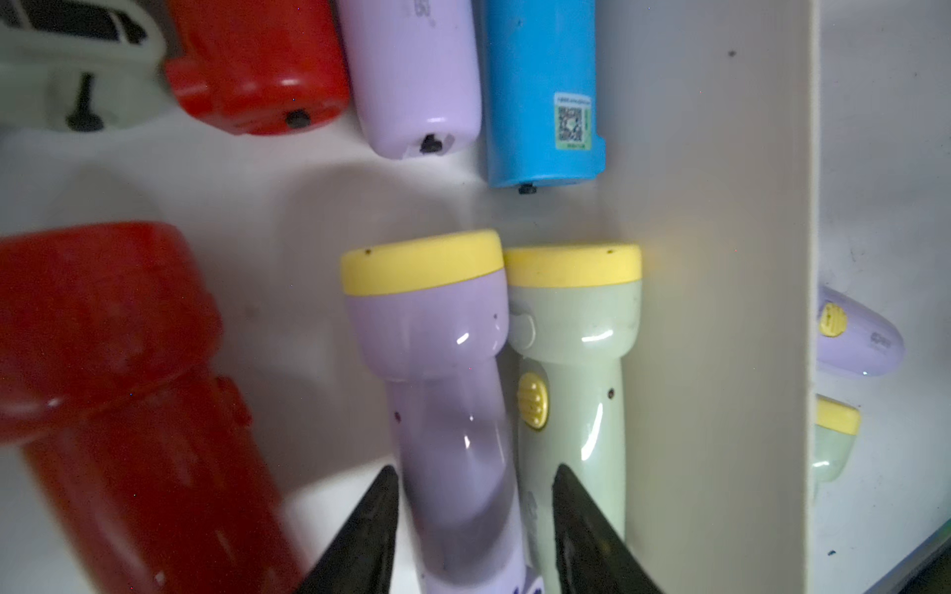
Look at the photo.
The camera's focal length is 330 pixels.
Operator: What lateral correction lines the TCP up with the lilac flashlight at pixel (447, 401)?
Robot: 7 mm left
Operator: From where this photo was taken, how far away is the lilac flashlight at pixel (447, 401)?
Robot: approx. 89 mm
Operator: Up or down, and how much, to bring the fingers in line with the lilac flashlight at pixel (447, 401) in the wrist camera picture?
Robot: 23 mm up
